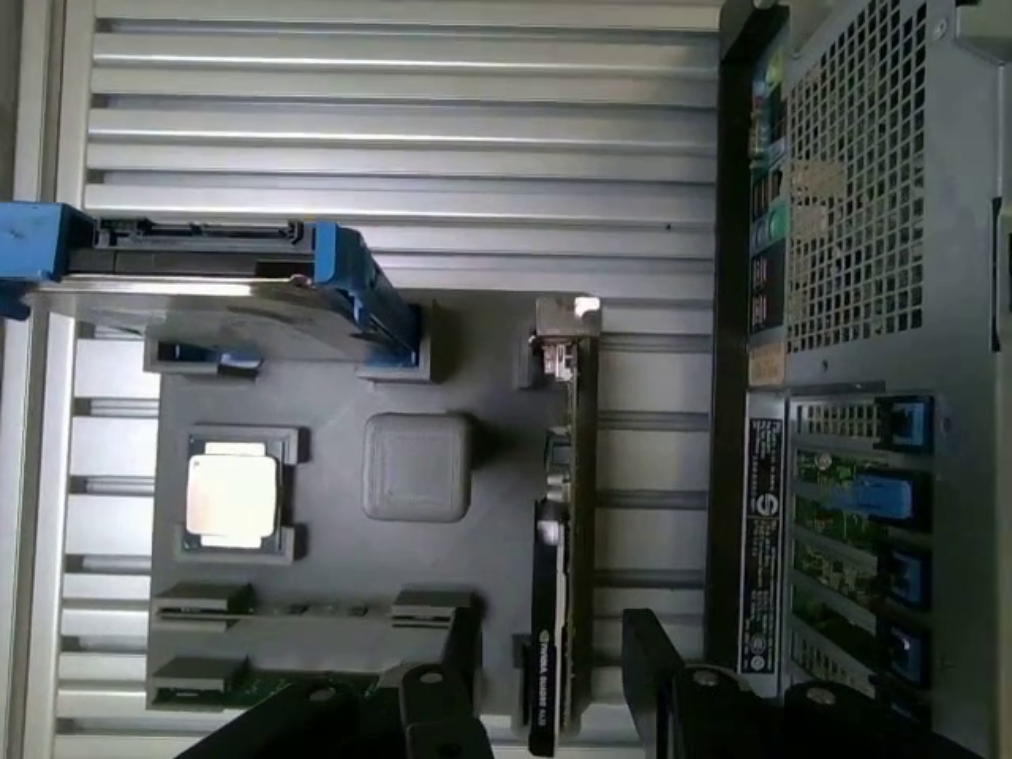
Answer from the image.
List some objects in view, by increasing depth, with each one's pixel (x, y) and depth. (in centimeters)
- green RAM module: [256, 687]; 29.1 cm
- gray plastic tray: [351, 557]; 30.5 cm

